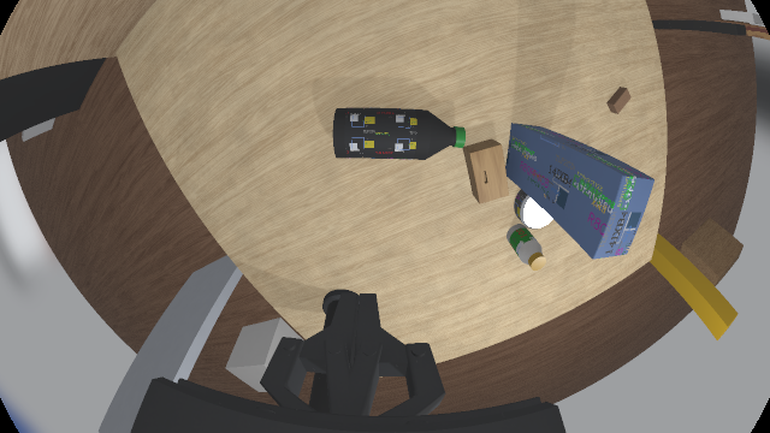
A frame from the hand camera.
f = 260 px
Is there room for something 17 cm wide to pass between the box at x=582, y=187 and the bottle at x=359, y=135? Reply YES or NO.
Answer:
NO
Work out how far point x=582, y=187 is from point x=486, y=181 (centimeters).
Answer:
17
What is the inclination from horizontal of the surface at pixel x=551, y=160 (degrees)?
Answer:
90
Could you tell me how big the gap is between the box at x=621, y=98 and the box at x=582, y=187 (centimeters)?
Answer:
17
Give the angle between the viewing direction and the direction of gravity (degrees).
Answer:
28
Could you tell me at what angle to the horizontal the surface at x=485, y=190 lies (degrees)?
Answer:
0
